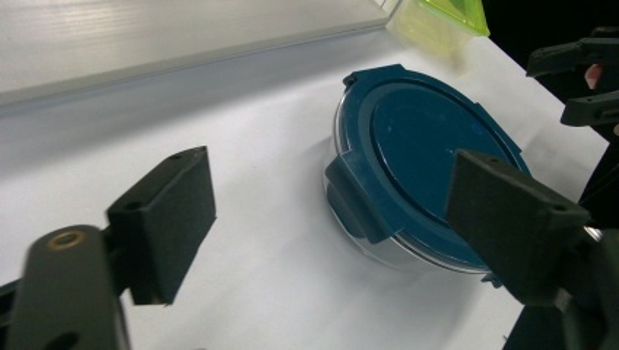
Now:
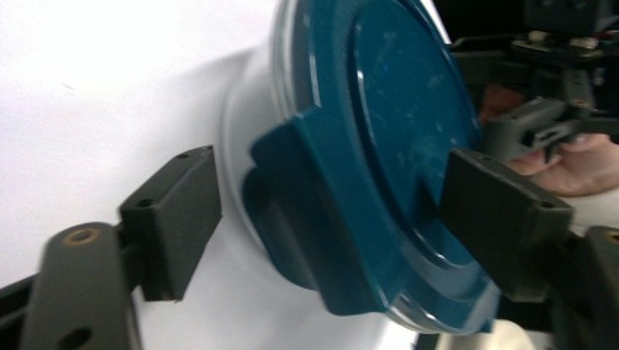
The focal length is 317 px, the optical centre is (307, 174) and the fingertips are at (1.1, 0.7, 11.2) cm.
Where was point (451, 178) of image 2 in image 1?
[458, 180]
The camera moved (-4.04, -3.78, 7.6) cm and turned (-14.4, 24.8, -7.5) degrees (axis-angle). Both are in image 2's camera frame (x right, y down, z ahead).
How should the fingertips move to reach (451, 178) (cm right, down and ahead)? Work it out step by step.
Same point in image 1: (458, 180)
Lens distortion: small
Without the rotation = (458, 180) rotated by (14.4, -24.8, 7.5) degrees = (315, 111)
Disparity in x = 315 - 451 = -136 px
Pixels from centre = 315 - 307 = 8 px
Depth = (focal length * move right - pixels from centre * move ahead) / disparity = (317 * (-4.04) - 8 * 7.6) / (-136) = (-1280.68 - 60.8) / (-136) = -1341.48 / (-136) = 9.9 cm
Right of the camera = (x - centre x) * depth / focal length = (451 - 307) * 9.9 / 317 = 4.5 cm
Down from the camera = (y - centre y) * depth / focal length = (178 - 174) * 9.9 / 317 = 0.1 cm
From the fingertips = (right, down, depth) - fingertips = (4.5, 0.1, 9.9) - (1.1, 0.7, 11.2) = (3.4, -0.6, -1.3) cm
Between the fingers? maybe
